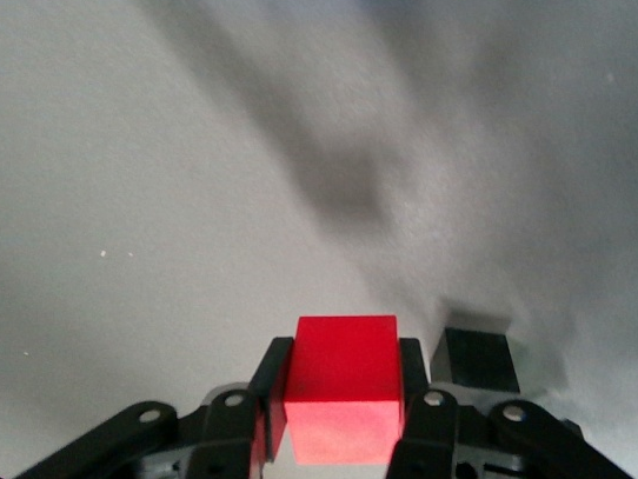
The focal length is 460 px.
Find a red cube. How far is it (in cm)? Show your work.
Pixel: (341, 387)
Opposite edges: (343, 315), (343, 464)
Apparent size = 464 - 315 = 149 px
Physical size ≈ 4.5 cm
Depth = focal length * physical size / apparent size = 460 * 4.5 / 149 = 13.9 cm
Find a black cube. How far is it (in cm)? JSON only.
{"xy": [479, 358], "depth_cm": 22.1}
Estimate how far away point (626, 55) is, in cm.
15.4
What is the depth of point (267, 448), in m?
0.126
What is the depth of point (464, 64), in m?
0.157
